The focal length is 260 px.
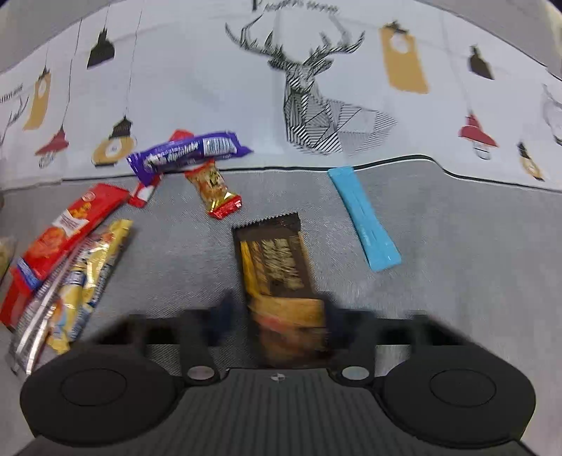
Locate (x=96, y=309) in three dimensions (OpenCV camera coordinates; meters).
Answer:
(-0.139, 0.057, 0.160)

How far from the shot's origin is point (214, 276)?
179mm

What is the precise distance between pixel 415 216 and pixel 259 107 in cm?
20.0

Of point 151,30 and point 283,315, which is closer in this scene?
point 283,315

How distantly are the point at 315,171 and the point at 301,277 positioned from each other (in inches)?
5.35

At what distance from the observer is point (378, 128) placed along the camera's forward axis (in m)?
0.259

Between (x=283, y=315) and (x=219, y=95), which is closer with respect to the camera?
(x=283, y=315)

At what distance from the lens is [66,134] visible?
0.944ft

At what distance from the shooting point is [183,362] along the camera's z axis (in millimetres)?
61

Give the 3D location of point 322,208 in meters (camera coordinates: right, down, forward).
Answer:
(0.036, -0.022, 0.216)

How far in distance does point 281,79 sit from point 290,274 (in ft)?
0.780

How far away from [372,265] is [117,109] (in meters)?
0.364

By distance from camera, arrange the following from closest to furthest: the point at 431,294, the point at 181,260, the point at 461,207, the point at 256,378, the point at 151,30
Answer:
the point at 256,378
the point at 431,294
the point at 181,260
the point at 461,207
the point at 151,30

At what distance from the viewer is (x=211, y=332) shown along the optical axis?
8.1 cm

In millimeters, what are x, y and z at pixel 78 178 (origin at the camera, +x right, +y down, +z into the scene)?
(-255, -73, 258)

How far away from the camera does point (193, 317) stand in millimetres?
86

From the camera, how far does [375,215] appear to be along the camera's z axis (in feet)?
0.680

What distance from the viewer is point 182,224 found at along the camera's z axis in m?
0.210

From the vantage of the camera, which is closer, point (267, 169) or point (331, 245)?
point (331, 245)

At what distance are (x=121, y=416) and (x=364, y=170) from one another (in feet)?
0.842

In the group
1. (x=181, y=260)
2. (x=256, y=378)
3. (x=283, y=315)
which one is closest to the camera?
(x=256, y=378)

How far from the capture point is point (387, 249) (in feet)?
0.613

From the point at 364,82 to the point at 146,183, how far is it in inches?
10.62
